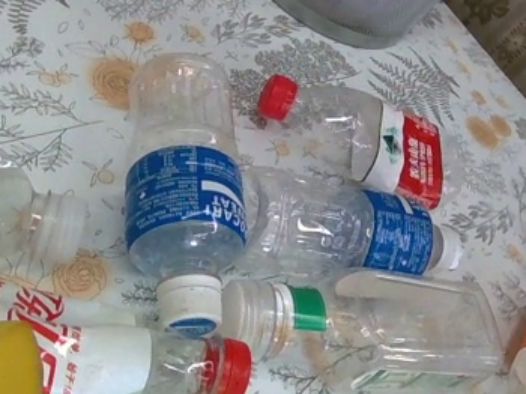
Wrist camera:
the Pocari Sweat bottle at (185, 233) aperture needed	0.059 meters
depth reading for the red cap at (278, 95)	0.415 meters
viewer distance to the Pocari Sweat bottle at (185, 233)	0.285 meters
